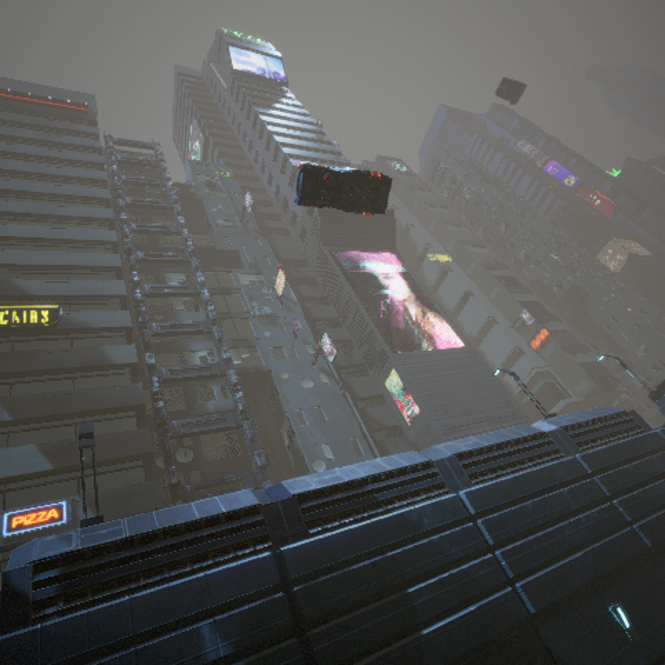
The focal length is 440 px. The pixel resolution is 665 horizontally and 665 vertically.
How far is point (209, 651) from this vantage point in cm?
865

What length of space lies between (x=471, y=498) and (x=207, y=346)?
23.2 m

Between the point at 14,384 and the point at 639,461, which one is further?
the point at 14,384

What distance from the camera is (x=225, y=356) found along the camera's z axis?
28809 mm

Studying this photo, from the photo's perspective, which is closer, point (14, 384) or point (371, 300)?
point (14, 384)

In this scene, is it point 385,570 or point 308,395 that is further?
point 308,395

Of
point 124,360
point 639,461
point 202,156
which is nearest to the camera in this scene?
point 639,461

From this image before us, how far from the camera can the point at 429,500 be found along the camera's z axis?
1333 cm

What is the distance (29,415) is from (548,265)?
7282 centimetres

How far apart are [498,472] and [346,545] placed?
22.2 feet

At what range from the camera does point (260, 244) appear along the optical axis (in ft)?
145

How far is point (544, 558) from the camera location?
12.5 meters

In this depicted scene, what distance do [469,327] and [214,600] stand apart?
60.3 meters

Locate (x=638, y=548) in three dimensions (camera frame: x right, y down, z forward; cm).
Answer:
(997, 704, 1379)

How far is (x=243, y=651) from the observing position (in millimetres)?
8860

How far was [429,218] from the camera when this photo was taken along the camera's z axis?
249 feet

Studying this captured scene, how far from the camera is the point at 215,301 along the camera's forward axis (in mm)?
36054

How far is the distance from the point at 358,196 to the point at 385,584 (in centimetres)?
1485

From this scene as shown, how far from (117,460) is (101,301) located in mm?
11787

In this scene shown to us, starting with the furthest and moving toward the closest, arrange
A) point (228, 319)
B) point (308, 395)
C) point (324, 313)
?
point (324, 313) → point (228, 319) → point (308, 395)

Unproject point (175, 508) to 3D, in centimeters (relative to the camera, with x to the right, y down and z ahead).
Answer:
(-408, 462, 1152)

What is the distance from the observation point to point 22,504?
1868 centimetres

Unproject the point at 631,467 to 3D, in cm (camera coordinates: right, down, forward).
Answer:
(1168, 526, 1665)
